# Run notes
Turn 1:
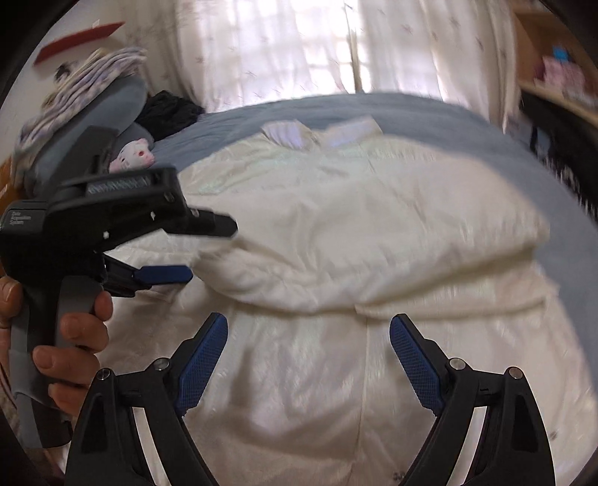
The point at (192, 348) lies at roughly 8.0 cm from the camera.
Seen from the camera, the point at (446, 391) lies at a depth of 5.8 cm.
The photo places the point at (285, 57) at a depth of 117.6 cm.
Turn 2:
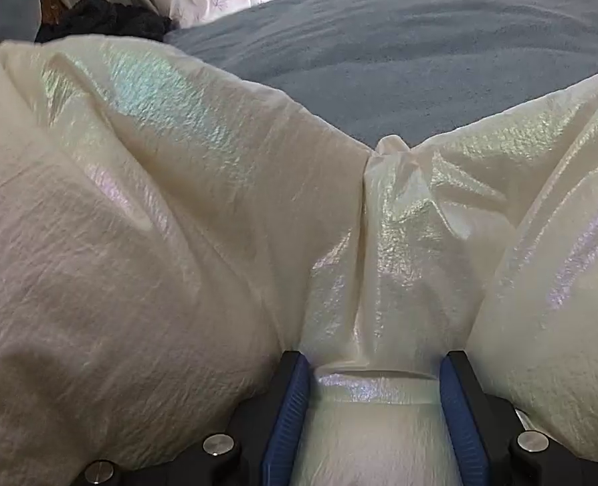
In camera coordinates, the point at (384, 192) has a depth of 12.8 cm.
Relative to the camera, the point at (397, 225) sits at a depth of 12.1 cm.
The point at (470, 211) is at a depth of 11.6 cm.
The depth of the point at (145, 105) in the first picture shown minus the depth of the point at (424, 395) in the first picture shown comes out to 104.9 cm.
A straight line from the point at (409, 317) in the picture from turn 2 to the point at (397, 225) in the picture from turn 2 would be 2.8 cm long.
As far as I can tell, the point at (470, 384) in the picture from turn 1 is 5.4 cm from the camera.
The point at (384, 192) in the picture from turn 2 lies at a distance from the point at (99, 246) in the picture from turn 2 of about 8.5 cm.
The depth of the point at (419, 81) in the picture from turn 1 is 106.3 cm.
